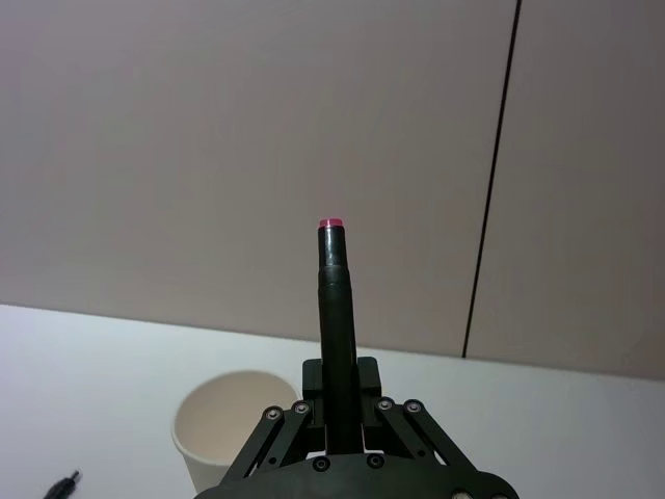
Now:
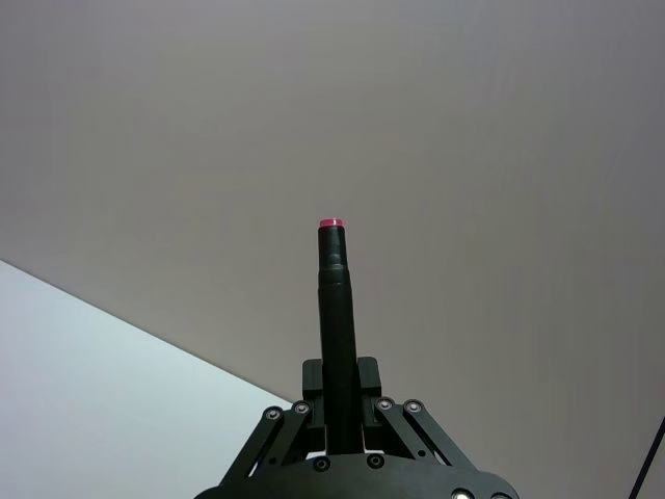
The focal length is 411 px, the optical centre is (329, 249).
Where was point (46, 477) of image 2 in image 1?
[46, 448]
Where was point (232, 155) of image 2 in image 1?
[100, 140]
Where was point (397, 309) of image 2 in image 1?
[285, 235]
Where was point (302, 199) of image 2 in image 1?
[179, 165]
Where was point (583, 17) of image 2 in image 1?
out of view
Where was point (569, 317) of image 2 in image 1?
[408, 207]
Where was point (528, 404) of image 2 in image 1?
[397, 277]
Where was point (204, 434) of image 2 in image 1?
[162, 377]
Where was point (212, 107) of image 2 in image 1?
[63, 98]
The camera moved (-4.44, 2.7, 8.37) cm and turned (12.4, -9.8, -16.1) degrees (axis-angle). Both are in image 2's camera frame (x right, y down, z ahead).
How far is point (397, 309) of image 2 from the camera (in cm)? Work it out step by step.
In image 1: (285, 235)
Lens distortion: small
Corrected for the turn = (285, 235) rotated by (-12.4, 9.8, 16.1) degrees = (348, 322)
Disparity in x = 348 - 397 = -49 px
Pixels from centre = 348 - 329 = 19 px
Depth = (focal length * move right - pixels from centre * move ahead) / disparity = (411 * (-4.44) - 19 * 8.37) / (-49) = (-1824.84 - 159.03) / (-49) = -1983.87 / (-49) = 40.5 cm
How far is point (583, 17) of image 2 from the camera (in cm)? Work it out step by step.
In image 1: out of view, so can't triangulate
Estimated depth ~ 30.5 cm
